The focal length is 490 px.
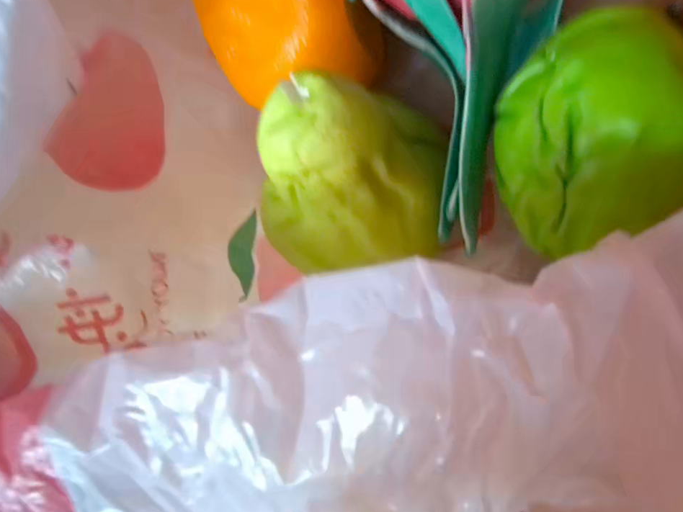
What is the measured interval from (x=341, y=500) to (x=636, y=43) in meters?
0.120

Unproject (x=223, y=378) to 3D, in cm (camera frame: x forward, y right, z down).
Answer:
(10.8, -2.4, 2.4)

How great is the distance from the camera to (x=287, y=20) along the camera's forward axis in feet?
0.547

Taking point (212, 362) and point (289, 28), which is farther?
point (289, 28)

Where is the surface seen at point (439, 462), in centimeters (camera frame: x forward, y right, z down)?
(9.1, 2.0, 3.8)

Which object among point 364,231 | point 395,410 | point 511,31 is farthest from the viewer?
point 364,231

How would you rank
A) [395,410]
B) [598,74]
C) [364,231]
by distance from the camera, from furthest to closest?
[364,231] → [598,74] → [395,410]

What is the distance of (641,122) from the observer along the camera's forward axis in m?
0.106

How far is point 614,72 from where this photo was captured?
10.9 centimetres

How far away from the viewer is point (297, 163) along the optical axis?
143 millimetres

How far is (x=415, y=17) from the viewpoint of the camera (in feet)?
0.488

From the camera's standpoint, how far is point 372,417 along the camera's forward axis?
0.093m

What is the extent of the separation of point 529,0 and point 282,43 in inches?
3.20

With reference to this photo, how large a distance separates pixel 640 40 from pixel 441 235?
0.079 metres

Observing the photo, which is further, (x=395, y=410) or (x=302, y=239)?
(x=302, y=239)

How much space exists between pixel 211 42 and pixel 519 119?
0.117m

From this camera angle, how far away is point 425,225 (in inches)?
6.36

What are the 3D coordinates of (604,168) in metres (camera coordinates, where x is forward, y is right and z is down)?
(0.112, 0.066, -0.021)

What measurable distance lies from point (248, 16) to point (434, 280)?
4.88 inches

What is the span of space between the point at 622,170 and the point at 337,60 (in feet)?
0.340

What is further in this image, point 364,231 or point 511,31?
point 364,231

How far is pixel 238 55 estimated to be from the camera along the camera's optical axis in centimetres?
17.9

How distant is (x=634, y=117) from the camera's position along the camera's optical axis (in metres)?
0.107
